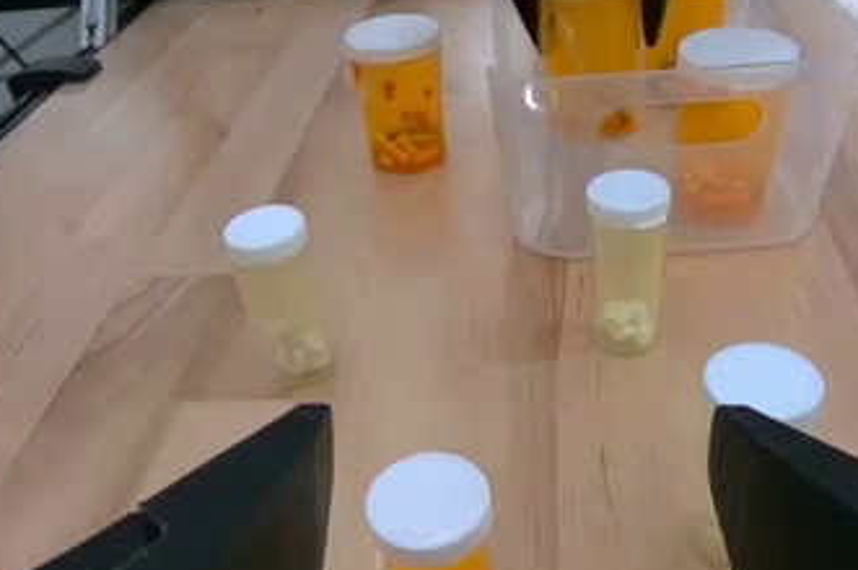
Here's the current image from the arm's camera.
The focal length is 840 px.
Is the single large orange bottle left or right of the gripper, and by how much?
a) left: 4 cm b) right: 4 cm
a) left: 4 cm
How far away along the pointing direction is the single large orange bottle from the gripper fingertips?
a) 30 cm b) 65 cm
a) 30 cm
